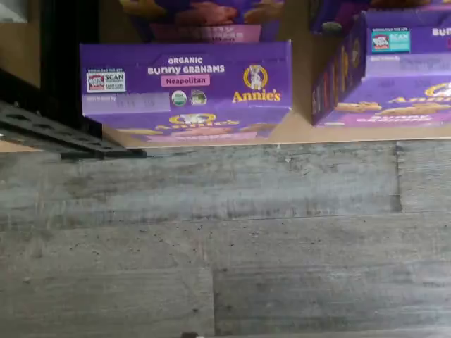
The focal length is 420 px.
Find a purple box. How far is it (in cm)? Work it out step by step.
Pixel: (185, 75)
Edges: (82, 94), (291, 90)
Apparent size = √((291 − 82)² + (94 − 90)²) = 209 px
Actual size ≈ 13.4 cm
Distance = focal length × actual size / apparent size = 420 × 13.4 / 209 = 26.9 cm
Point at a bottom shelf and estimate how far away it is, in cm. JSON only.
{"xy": [299, 129], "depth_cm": 47.6}
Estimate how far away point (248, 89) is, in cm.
27.3
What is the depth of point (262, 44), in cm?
27.6
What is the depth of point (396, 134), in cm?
47.4
